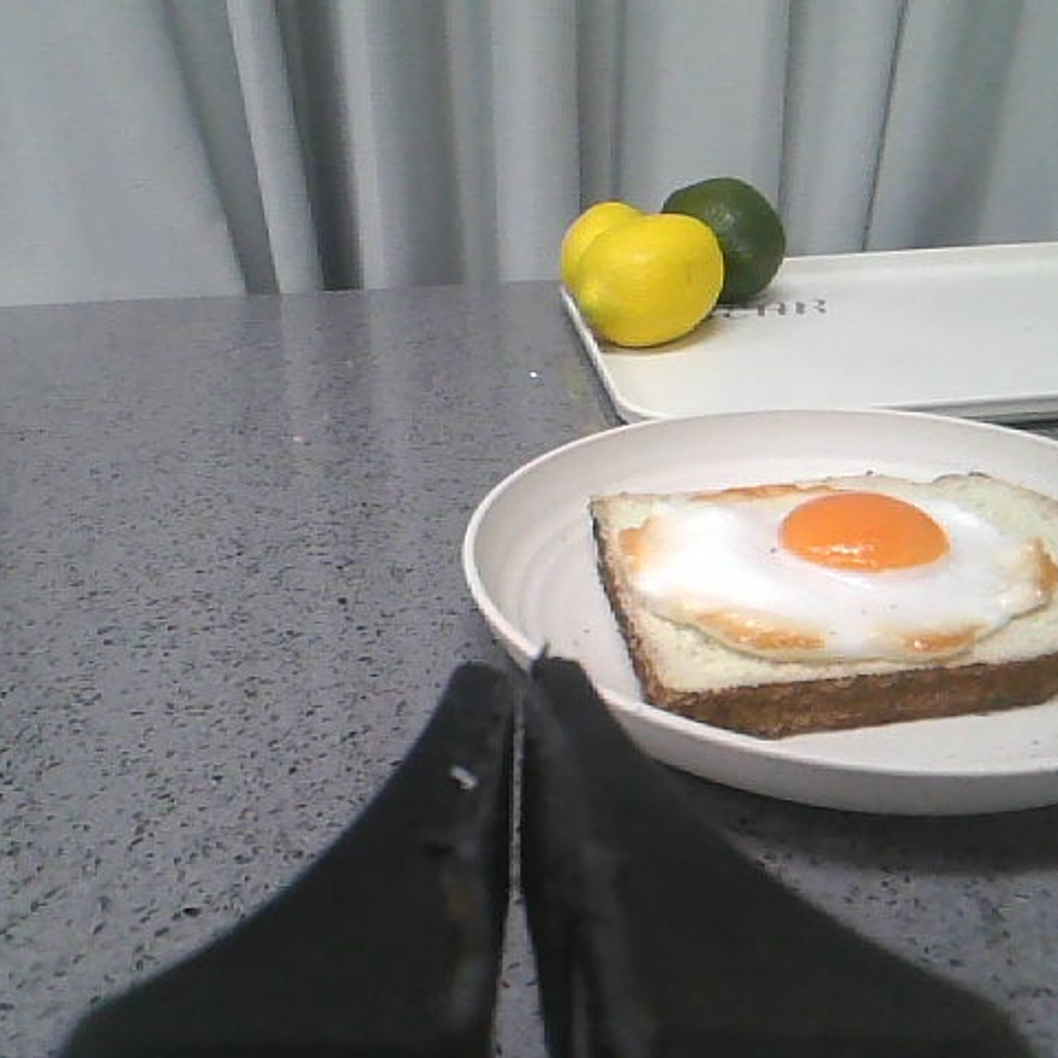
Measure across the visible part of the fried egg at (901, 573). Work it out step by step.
Physical size ≈ 10.8 cm
Endpoints: (629, 573), (1056, 573)
Apparent size = 1056 - 629 = 427 px
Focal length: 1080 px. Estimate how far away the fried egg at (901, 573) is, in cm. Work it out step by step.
Depth = focal length · physical size / apparent size = 1080 · 10.8 / 427 = 27.3 cm
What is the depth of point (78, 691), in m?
0.29
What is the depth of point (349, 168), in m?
0.70
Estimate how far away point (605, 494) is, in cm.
35.4
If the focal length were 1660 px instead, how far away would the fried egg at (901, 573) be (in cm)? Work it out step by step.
Depth = focal length · physical size / apparent size = 1660 · 10.8 / 427 = 42.0 cm
